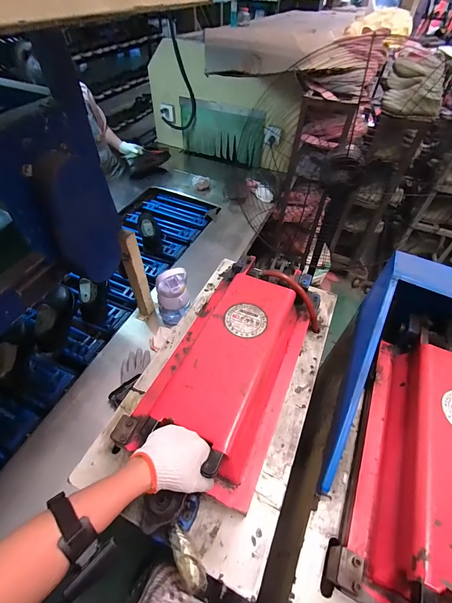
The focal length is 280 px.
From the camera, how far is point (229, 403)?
0.528 m

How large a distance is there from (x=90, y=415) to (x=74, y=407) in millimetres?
57

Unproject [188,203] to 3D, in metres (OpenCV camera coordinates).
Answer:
(-0.207, -0.543, 1.557)

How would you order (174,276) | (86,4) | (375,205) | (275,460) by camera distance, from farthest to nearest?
(375,205) > (174,276) > (275,460) > (86,4)

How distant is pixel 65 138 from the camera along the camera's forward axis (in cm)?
53.2

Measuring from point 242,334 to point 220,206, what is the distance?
1.073 metres

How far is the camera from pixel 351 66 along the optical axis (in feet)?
4.223

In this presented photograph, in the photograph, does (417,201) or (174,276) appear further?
(417,201)

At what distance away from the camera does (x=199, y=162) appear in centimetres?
192.7

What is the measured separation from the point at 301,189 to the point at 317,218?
20.2 cm

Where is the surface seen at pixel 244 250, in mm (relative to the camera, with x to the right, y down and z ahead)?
(85, -233, 1293)

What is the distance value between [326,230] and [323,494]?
1.672m

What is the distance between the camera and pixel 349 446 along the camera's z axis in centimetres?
60.7

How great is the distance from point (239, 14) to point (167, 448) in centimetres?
276.2

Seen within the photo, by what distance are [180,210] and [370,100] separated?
3.690 feet

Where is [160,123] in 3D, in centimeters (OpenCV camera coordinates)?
(-41.9, -114.5, 180.9)

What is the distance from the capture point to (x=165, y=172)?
1.768 meters

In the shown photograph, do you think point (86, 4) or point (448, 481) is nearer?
point (86, 4)

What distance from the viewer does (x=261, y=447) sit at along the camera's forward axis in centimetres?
55.8

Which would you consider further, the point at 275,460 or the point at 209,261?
the point at 209,261

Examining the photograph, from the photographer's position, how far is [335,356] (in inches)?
36.62

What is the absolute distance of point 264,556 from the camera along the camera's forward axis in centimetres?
49.1

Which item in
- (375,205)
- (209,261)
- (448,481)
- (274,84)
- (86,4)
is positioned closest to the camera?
(86,4)
